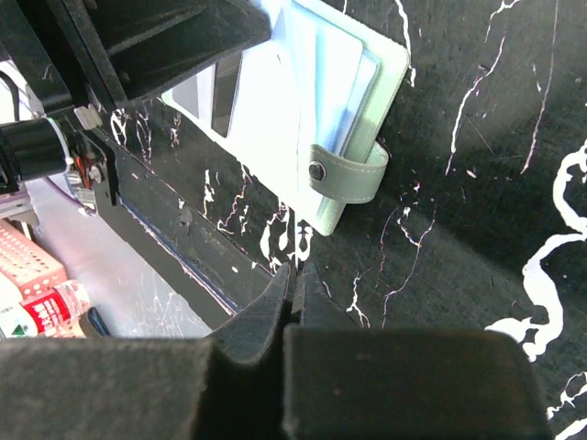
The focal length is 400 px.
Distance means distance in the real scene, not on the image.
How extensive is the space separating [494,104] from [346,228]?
0.325ft

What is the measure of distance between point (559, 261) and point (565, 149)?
4.3 cm

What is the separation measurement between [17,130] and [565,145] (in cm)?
48.1

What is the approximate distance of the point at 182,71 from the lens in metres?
0.179

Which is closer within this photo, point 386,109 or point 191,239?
point 386,109

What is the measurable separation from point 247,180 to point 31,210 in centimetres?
66.9

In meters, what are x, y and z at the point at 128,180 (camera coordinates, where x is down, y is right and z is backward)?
(-0.040, -0.164, -0.408)

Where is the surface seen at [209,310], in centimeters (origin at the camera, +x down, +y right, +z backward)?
(8.3, -7.7, -37.1)

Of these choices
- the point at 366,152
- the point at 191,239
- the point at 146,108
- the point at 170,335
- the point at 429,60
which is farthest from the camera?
the point at 170,335

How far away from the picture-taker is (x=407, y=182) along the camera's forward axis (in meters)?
0.178

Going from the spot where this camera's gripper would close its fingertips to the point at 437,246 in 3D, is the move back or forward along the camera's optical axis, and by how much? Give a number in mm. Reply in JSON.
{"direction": "forward", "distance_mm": 29}

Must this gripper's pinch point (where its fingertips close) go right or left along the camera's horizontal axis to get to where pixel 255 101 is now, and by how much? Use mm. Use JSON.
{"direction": "left", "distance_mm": 22}

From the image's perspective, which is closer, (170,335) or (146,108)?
(146,108)

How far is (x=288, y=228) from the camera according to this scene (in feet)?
0.821

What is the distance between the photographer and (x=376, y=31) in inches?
6.37

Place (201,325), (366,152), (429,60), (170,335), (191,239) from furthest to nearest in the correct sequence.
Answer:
(170,335)
(201,325)
(191,239)
(366,152)
(429,60)

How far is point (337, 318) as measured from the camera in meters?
0.087

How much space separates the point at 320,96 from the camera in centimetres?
18.6

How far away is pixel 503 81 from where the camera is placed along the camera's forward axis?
0.447 ft

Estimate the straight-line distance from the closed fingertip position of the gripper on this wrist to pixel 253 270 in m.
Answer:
0.153

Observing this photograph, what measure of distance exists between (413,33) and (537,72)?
49 millimetres

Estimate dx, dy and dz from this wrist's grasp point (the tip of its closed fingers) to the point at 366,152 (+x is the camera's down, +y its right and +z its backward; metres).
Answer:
(-0.050, 0.032, -0.033)

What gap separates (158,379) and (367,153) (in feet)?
0.535

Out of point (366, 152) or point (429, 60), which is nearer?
point (429, 60)

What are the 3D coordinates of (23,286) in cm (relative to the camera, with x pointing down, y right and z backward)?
(11.1, -45.0, -68.5)

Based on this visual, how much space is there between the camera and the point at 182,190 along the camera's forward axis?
0.327m

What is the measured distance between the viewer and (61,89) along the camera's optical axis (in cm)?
14.4
